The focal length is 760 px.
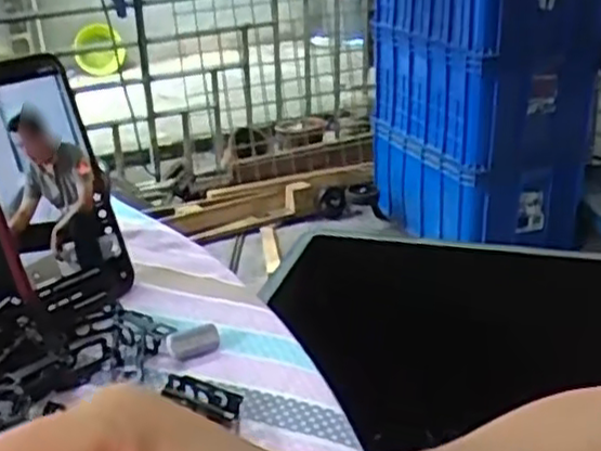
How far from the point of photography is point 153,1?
272.3cm

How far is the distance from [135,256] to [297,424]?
0.703 ft

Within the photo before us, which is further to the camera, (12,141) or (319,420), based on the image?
(12,141)

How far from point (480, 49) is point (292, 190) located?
2.706 ft

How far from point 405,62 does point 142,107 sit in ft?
3.533

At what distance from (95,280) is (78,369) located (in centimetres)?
8.1

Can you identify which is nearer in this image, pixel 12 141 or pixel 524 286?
pixel 12 141

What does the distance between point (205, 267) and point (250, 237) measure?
2034 mm

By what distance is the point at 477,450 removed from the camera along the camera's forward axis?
264mm

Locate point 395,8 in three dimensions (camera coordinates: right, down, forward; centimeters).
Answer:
(32.0, -73.0, 257.0)

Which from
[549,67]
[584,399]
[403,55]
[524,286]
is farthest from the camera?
[403,55]

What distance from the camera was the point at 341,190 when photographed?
100.85 inches

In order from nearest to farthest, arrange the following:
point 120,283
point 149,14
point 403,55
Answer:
point 120,283, point 403,55, point 149,14

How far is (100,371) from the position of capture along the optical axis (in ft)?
1.369

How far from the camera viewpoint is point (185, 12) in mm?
2727

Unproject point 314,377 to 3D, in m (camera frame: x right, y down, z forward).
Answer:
(0.007, 0.081, 0.407)

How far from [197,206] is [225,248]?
18.5cm

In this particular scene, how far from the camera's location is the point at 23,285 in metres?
0.451

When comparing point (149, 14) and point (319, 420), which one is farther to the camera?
point (149, 14)

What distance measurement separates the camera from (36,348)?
16.69 inches

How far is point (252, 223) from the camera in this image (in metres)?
2.583

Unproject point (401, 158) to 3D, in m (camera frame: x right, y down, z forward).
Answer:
(0.324, -0.215, 2.464)

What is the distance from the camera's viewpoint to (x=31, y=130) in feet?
1.524
